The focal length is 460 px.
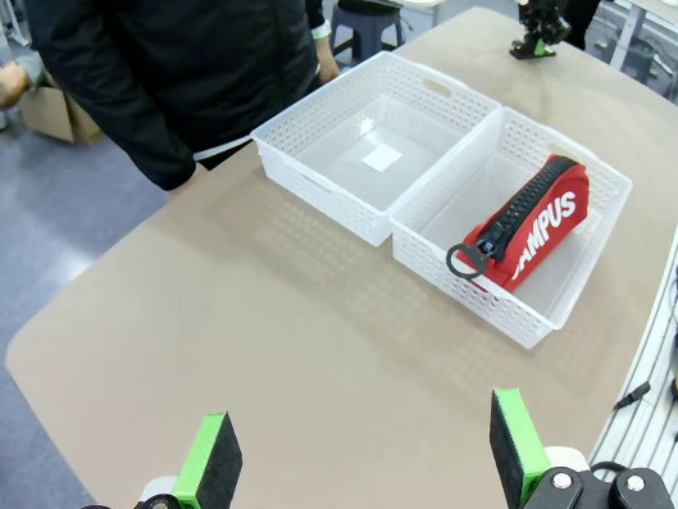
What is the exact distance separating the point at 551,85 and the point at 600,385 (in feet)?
1.965

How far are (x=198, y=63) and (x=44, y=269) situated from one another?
4.892 ft

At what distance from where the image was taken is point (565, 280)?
535 millimetres

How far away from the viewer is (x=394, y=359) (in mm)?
476

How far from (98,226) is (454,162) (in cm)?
170.2

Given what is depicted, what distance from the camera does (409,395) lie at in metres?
0.452

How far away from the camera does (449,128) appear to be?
0.698 meters

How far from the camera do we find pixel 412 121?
0.706 m

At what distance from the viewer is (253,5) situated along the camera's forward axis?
0.609 meters

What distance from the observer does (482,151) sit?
62.6 cm

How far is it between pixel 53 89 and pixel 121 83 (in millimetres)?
1743

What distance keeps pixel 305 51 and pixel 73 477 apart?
1.373 metres

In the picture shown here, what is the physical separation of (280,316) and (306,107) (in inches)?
11.59

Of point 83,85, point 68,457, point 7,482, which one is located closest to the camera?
point 68,457

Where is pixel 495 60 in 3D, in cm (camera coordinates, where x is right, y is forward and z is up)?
(31.2, 84.2, 38.9)

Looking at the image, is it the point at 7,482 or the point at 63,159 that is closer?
the point at 7,482

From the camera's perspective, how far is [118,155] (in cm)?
206.3

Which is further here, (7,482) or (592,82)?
(7,482)

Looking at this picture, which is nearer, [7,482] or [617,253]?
[617,253]

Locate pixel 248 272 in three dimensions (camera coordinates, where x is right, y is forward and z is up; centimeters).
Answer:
(-10.6, 53.9, -2.1)

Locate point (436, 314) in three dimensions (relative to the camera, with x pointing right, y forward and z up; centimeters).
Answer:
(10.9, 50.8, -6.6)

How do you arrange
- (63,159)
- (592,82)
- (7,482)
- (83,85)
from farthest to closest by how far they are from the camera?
(63,159), (7,482), (592,82), (83,85)

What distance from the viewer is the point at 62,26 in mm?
468
